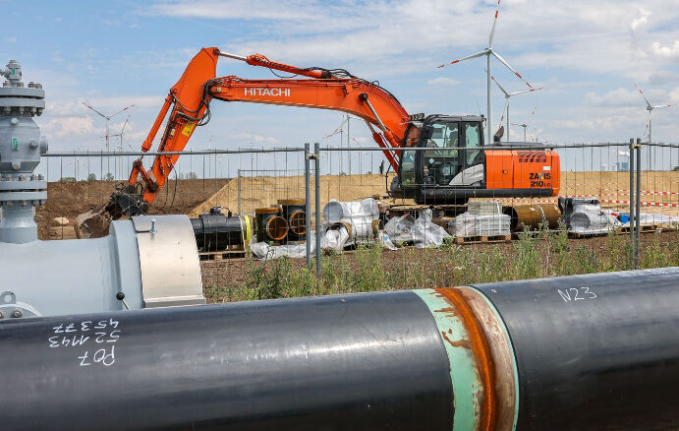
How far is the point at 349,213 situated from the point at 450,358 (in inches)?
376

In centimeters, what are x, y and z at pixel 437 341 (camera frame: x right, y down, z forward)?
(30, 38, 214)

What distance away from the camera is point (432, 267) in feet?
25.6

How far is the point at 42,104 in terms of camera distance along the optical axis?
4.15 metres

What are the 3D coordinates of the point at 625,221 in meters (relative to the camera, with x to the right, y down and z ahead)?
(5.86, 0.13, 14.28)

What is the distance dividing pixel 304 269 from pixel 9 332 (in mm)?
4920

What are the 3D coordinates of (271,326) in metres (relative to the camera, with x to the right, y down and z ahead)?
(-0.20, 0.32, 2.08)

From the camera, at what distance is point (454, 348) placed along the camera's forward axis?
215cm

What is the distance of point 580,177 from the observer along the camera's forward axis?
90.1 feet

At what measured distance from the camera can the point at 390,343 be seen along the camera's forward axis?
6.90 feet

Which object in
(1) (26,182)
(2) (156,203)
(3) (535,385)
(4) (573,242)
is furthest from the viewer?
(2) (156,203)

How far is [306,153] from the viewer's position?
25.3 ft

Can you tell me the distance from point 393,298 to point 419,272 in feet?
18.0

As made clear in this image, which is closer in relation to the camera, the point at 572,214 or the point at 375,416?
the point at 375,416

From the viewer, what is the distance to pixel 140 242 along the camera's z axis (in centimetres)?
352

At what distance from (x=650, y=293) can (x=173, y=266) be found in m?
2.17

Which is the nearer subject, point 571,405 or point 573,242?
point 571,405

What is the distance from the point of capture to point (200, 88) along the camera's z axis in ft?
39.0

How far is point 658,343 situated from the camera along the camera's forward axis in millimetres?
2350

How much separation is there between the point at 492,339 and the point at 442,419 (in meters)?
0.29

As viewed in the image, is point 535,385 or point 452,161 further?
point 452,161

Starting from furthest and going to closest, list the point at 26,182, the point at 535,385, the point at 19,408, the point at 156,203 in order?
1. the point at 156,203
2. the point at 26,182
3. the point at 535,385
4. the point at 19,408

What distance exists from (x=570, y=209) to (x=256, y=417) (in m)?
12.6
